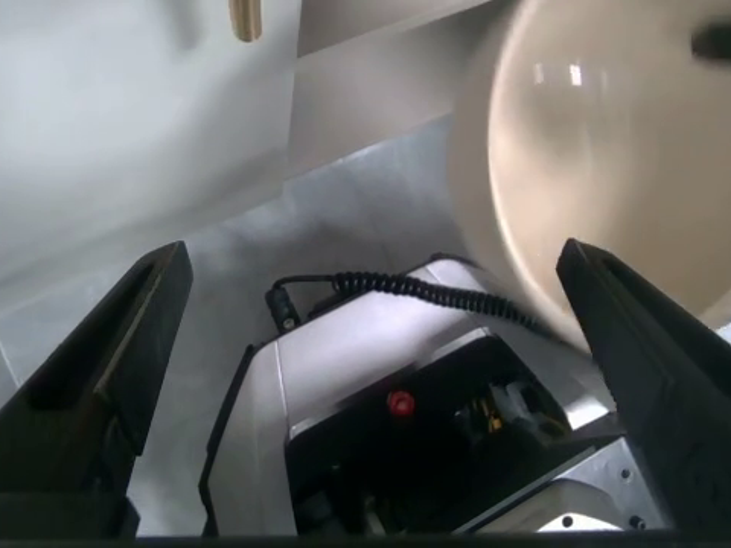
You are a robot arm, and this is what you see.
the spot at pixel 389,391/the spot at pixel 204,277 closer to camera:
spot at pixel 389,391
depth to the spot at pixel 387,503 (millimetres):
475
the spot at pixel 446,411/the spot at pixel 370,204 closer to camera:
spot at pixel 446,411
